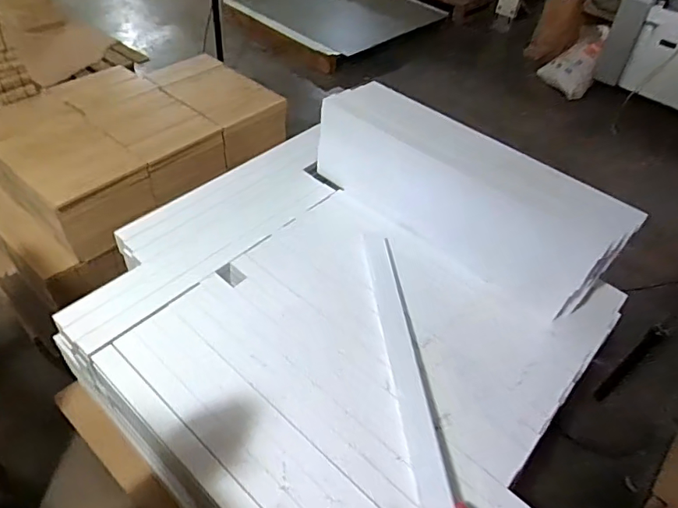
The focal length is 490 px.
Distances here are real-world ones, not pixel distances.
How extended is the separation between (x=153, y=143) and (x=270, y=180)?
1.379ft

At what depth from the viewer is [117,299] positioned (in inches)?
44.09

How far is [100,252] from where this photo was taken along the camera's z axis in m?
1.56

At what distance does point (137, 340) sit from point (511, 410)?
0.79 meters

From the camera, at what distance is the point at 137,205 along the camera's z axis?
5.368ft

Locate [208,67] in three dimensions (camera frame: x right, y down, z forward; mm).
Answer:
(-504, -721, 1900)

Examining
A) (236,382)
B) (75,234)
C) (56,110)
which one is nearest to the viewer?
(236,382)

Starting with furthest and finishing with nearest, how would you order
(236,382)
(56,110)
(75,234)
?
(56,110) > (75,234) > (236,382)

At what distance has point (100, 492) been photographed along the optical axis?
1515 millimetres

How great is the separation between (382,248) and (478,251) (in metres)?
0.23

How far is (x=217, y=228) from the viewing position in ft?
4.29

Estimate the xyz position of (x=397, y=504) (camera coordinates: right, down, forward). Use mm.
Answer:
(101, 430, 845)

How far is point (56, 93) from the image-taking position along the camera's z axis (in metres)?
1.71

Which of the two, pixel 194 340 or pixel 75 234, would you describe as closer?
pixel 194 340

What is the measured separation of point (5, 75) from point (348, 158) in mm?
1182

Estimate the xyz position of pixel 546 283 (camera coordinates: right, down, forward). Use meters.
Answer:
(0.477, 0.067, 1.130)

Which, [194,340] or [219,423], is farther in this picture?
[194,340]

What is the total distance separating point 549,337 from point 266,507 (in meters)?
0.72

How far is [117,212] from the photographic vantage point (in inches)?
62.50

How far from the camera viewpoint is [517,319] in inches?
45.82

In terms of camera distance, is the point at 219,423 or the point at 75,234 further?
the point at 75,234

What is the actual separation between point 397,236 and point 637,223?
0.54m

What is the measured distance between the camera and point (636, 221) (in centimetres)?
102.7
